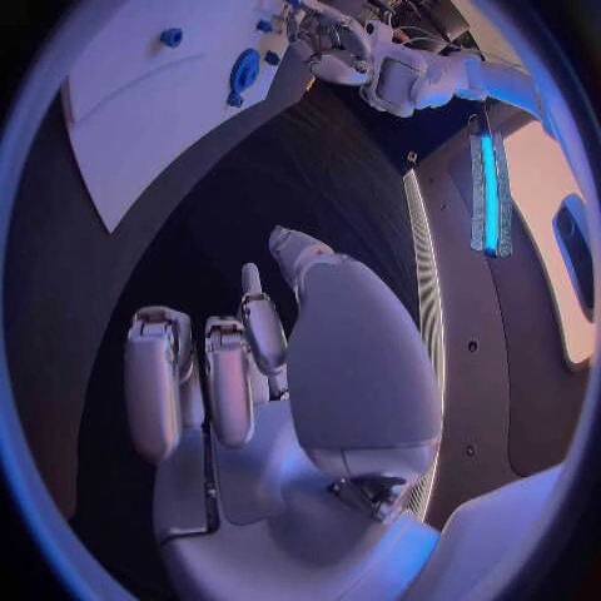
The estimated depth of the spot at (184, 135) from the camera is 6 inches.
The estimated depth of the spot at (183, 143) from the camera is 6 inches.
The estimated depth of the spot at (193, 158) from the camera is 8 inches.
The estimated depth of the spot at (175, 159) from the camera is 7 inches.
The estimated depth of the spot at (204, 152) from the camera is 9 inches.
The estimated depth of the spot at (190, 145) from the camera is 7 inches.
